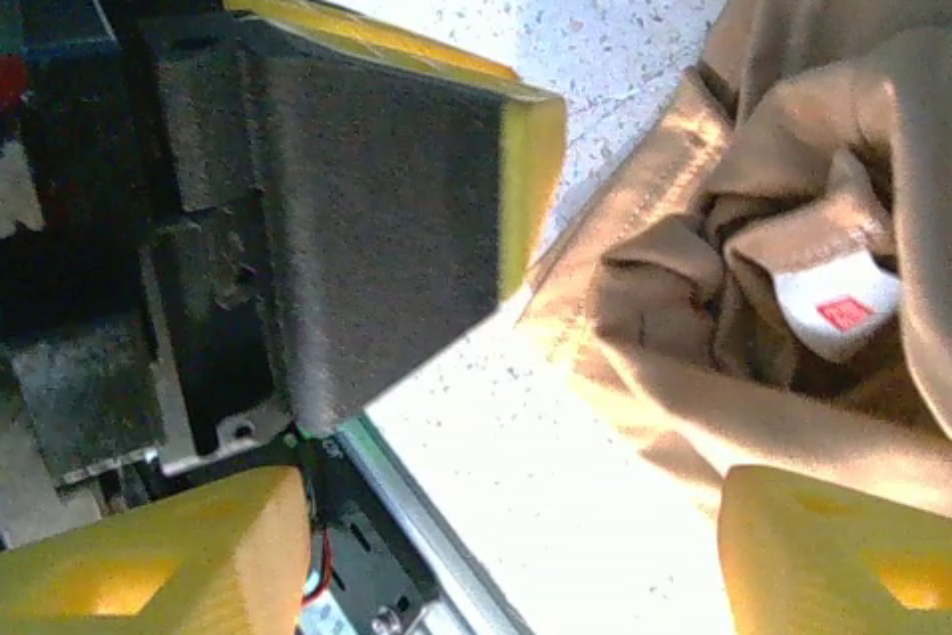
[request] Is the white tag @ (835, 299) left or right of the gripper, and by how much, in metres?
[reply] right by 0.059
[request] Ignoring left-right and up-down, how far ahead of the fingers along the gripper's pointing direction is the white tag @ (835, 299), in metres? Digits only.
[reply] 0.053
